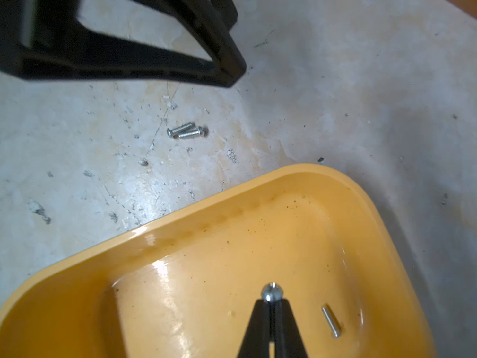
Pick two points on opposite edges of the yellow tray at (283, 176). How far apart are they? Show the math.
True span ≈ 22.3 cm
Edges: (35, 274), (407, 274)
Span in the image = 407 - 35 = 372 px
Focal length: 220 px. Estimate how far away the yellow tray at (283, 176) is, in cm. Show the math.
Distance from the camera = focal length × true span / span in the image = 220 × 22.3 / 372 = 13.2 cm
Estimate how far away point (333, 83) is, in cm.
22.7
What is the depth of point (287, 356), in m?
0.061
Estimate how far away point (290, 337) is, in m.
0.069
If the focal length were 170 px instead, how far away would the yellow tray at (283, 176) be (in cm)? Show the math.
Distance from the camera = focal length × true span / span in the image = 170 × 22.3 / 372 = 10.2 cm
